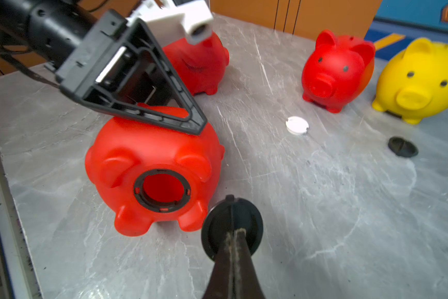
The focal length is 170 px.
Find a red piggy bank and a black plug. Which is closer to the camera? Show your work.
Red piggy bank: at (152, 151), depth: about 12.6 cm
Black plug: at (232, 221), depth: about 9.7 cm
Depths: 9.7 < 12.6
Closer to the camera: black plug
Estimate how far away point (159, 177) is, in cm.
14.9
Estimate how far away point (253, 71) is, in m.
0.407
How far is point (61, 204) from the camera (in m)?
0.202
